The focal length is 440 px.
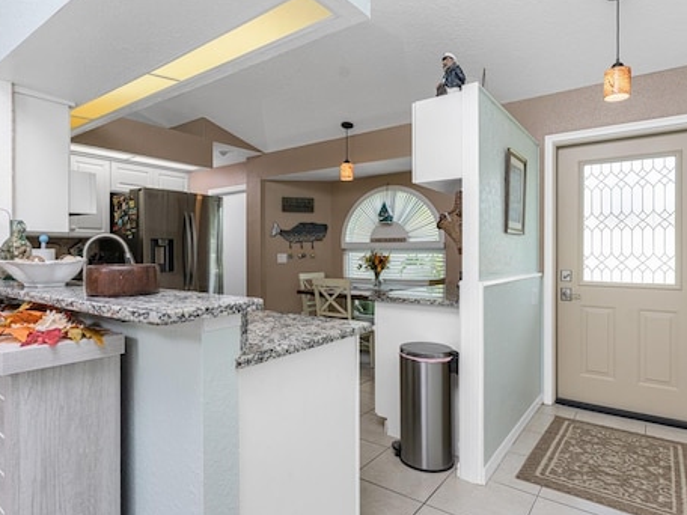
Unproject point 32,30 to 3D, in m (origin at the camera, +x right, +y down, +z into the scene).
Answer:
(-1.17, -0.85, 1.59)

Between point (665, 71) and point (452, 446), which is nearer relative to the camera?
point (452, 446)

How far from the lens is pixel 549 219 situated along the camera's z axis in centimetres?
365

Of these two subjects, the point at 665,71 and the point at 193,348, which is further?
the point at 665,71

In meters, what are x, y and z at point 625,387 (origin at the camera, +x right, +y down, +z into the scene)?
(2.11, 0.98, 3.48)

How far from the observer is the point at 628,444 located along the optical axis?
116 inches

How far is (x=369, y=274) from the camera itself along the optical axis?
609cm

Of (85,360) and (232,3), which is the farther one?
(232,3)

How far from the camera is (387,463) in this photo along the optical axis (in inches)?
103

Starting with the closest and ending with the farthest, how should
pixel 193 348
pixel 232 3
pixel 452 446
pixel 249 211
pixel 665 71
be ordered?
pixel 193 348, pixel 232 3, pixel 452 446, pixel 665 71, pixel 249 211

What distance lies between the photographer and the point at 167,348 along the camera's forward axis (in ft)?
3.82

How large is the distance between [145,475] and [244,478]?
0.97ft

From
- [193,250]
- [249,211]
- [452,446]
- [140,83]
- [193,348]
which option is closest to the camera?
[193,348]

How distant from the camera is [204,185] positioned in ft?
21.0

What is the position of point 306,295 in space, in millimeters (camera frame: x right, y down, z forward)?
(-452, 456, 5218)

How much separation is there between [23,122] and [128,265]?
1.54 meters

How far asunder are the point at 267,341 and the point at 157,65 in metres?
1.34

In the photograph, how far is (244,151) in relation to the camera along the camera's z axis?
18.1ft

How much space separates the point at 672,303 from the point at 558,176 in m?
1.22

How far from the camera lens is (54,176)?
2.33 meters

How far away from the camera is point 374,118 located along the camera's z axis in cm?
459

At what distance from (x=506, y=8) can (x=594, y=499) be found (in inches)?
114

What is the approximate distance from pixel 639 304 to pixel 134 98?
12.2 ft
